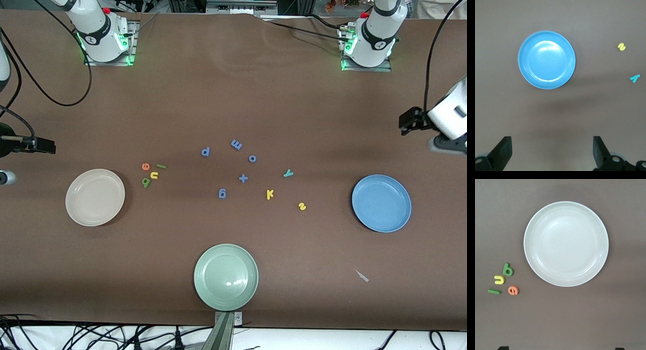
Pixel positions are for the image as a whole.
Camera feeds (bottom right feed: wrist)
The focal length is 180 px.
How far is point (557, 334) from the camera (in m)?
0.539
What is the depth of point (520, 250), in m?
0.447
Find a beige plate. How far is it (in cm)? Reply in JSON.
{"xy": [565, 243], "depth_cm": 43.5}
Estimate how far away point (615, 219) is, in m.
0.416
